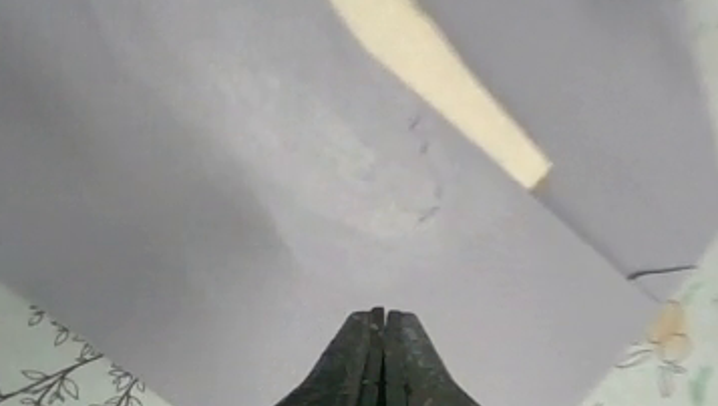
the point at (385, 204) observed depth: 195 mm
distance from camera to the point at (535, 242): 212 mm
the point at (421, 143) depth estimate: 195 mm
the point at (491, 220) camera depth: 206 mm
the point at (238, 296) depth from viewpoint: 187 mm
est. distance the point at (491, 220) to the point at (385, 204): 28 mm
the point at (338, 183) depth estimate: 190 mm
